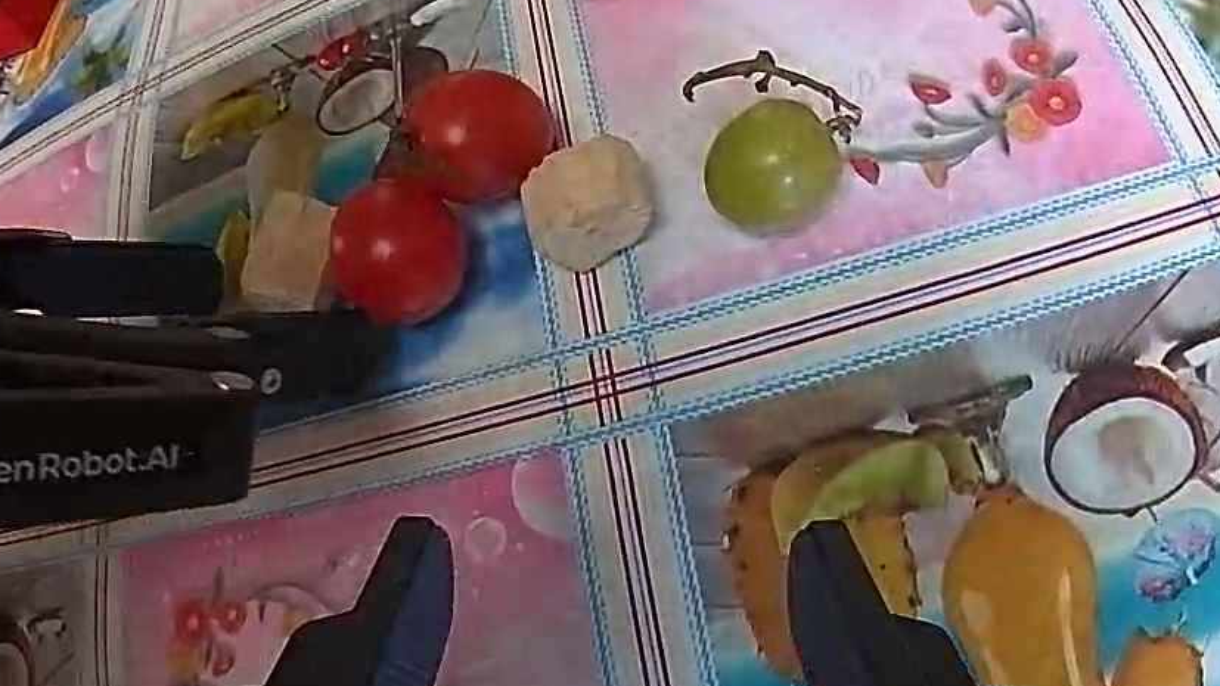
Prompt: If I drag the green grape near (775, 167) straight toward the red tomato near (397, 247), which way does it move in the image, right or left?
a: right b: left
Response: b: left

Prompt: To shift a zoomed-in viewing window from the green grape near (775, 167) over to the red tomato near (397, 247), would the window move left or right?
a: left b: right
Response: a: left

